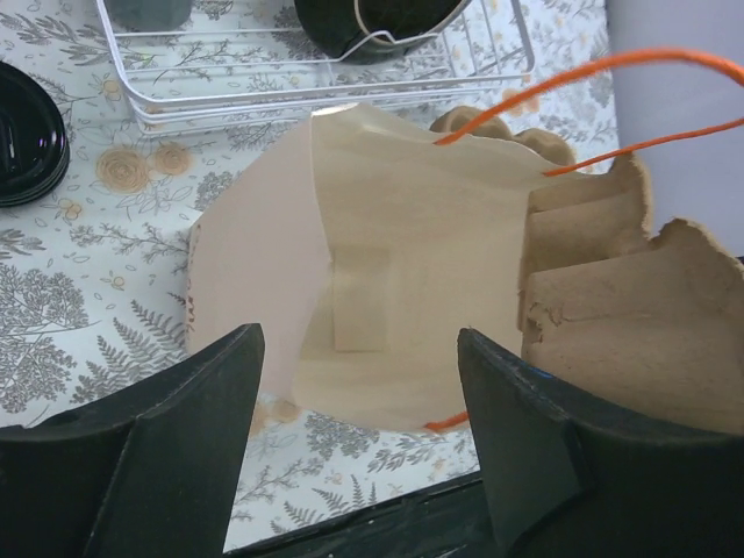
the black lid offset left or right of the gripper (cm; positive means right): -23
fingers to the black lid forward along the approach axis (cm): 19
